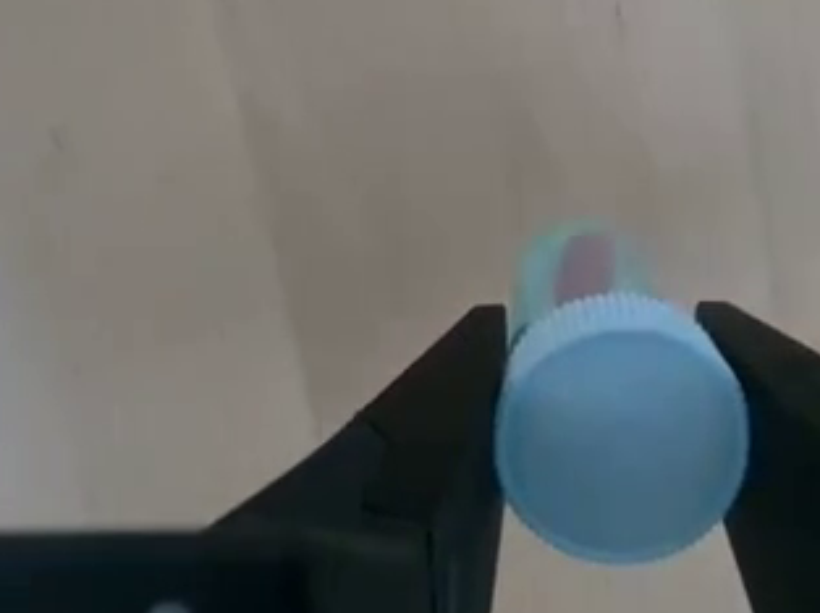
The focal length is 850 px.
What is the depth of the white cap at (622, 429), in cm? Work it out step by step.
Real size: about 2.7 cm
Opposite edges: (622, 294), (622, 561)
Apparent size = 561 - 294 = 267 px
Depth = focal length * real size / apparent size = 850 * 2.7 / 267 = 8.6 cm
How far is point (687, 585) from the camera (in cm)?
17.6
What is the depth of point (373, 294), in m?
0.164
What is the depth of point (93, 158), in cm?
15.7
